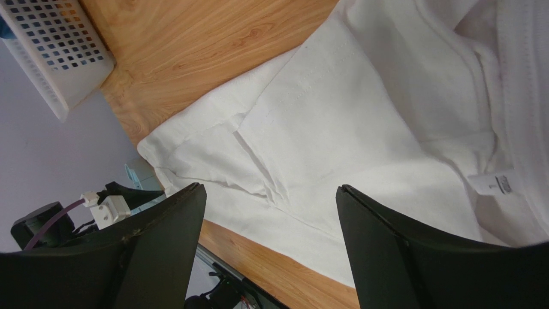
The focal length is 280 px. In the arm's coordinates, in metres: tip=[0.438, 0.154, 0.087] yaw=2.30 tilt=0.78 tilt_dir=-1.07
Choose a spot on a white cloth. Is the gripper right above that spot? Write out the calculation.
White cloth: at (365, 113)
Where the gripper would land: (344, 127)
Error right in the image ~ 0.013 m
Error up in the image ~ 0.017 m
Image right, in the arm's axes = (cos(yaw), sin(yaw)) = (cos(2.30), sin(2.30)) = (-0.666, 0.746)
Image up, in the arm's axes = (-sin(yaw), cos(yaw)) = (-0.746, -0.666)
Move = error right * image right + error up * image up = 0.013 * (-0.666, 0.746) + 0.017 * (-0.746, -0.666) = (-0.021, -0.002) m
Target = tip + move = (0.438, 0.154) + (-0.021, -0.002) = (0.417, 0.152) m
Distance to move = sqrt((-0.021)**2 + (-0.002)**2) = 0.021 m
Lined up (within 0.02 m)? 0.021 >= 0.02, so no
